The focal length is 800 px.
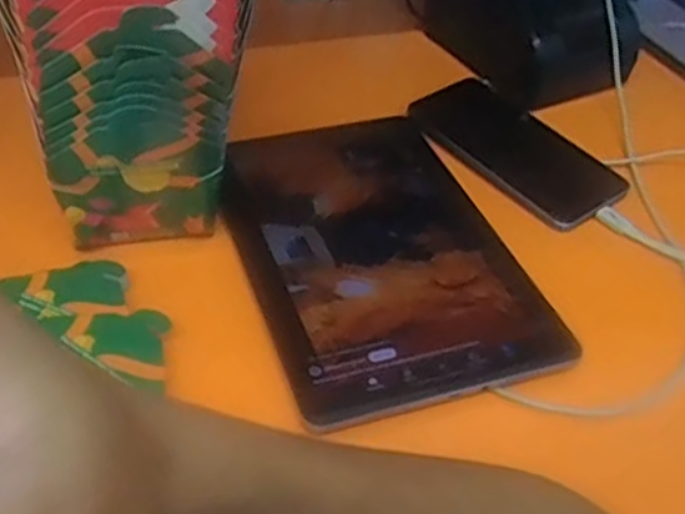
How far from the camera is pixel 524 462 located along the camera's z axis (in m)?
0.419

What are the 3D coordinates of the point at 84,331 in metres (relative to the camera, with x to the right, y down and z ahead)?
(-0.141, 0.041, 0.431)

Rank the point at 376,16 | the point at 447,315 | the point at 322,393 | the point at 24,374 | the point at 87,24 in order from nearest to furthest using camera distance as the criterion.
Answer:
the point at 24,374 < the point at 87,24 < the point at 322,393 < the point at 447,315 < the point at 376,16

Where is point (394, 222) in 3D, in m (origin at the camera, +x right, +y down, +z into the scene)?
(0.034, -0.022, 0.523)

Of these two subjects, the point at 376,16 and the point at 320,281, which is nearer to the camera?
the point at 320,281

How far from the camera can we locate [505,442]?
423 millimetres

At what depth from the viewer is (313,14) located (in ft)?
2.477

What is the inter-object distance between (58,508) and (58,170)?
33.7 centimetres

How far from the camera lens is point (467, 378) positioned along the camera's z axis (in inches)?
17.08

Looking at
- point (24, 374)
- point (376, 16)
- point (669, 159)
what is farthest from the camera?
point (376, 16)

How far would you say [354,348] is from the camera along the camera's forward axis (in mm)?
441

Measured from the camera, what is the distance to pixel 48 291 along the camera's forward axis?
0.448 metres

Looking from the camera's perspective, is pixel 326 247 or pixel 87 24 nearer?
pixel 87 24

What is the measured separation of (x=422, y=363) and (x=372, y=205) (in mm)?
137

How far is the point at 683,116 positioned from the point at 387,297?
0.366 metres

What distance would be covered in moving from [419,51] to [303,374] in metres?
0.376

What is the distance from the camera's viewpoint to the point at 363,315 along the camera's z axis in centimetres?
45.9

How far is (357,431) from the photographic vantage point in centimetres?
40.6

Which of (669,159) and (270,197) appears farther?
(669,159)

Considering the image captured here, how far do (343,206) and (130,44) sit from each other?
20.0 cm

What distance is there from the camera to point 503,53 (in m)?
0.672

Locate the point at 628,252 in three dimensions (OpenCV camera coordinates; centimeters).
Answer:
(18.7, -0.3, 53.1)

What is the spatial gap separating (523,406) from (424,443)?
61 mm
